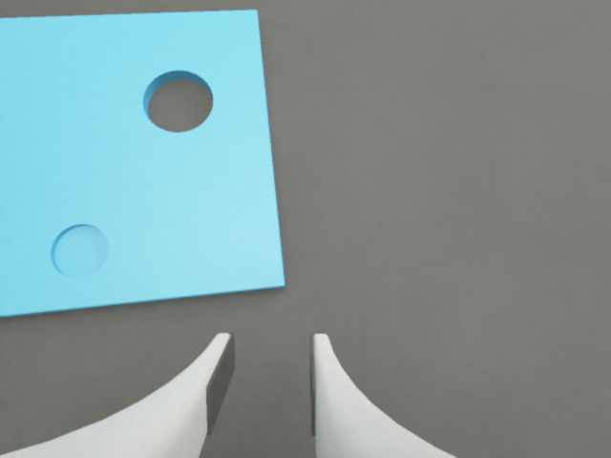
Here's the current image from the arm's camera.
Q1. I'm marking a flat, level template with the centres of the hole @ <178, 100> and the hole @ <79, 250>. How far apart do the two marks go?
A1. 3.5 inches

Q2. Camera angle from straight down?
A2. 14°

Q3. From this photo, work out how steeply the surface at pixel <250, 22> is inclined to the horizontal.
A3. 0°

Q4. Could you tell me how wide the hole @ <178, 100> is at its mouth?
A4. 1.4 inches

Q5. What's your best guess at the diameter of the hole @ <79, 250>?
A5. 1.0 inches

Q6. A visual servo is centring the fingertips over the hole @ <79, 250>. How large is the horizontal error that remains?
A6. 3.9 inches

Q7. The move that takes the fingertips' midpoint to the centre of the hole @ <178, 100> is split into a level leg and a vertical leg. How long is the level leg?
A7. 5.2 inches

